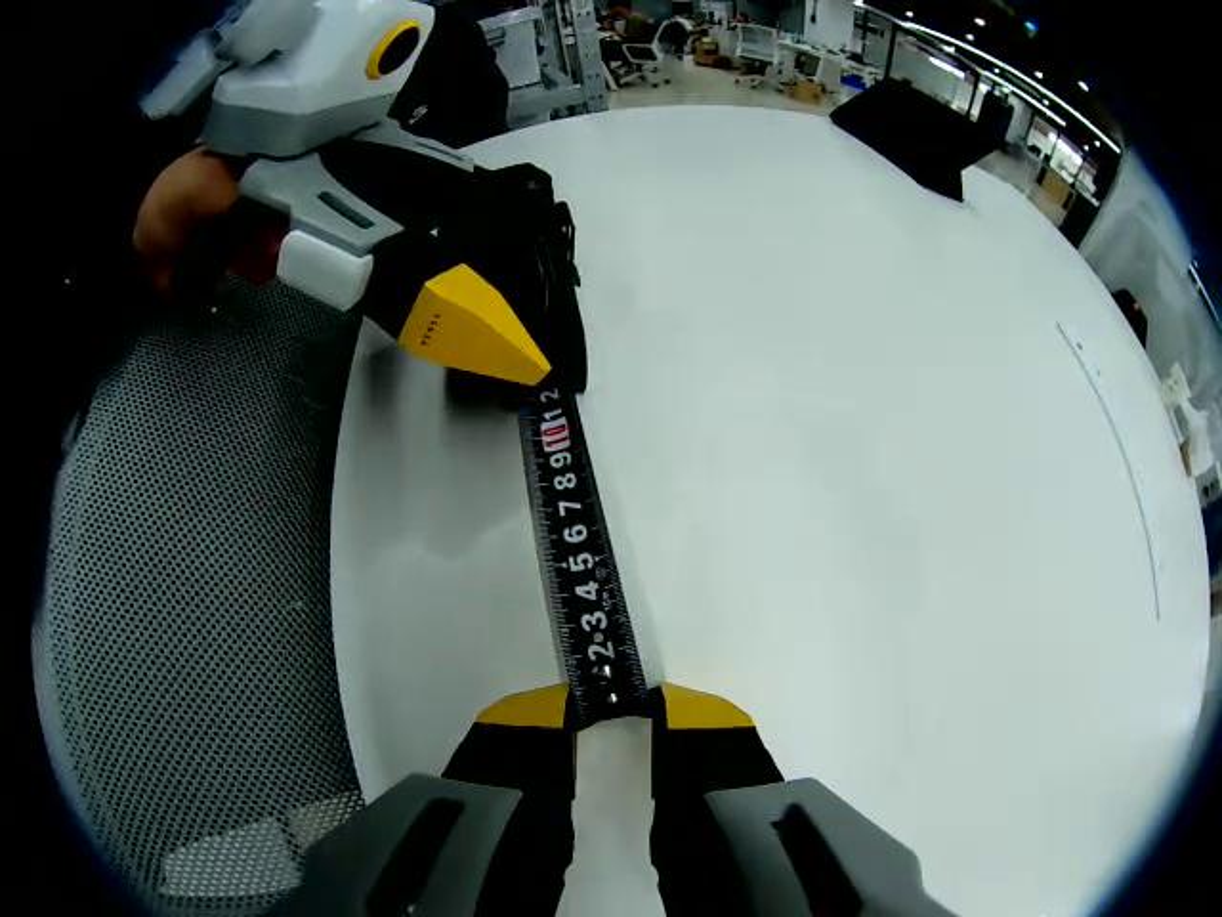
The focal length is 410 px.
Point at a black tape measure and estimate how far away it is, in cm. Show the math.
Position in the image: (583, 587)
Edge pixels: (541, 562), (609, 549)
Size in the image = √((609 − 541)² + (562 − 549)²) = 69 px
Real size ≈ 2.1 cm
Distance from the camera = focal length × real size / size in the image = 410 × 2.1 / 69 = 12.5 cm
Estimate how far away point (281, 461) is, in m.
0.166
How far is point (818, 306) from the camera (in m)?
0.181
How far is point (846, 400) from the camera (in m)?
0.158
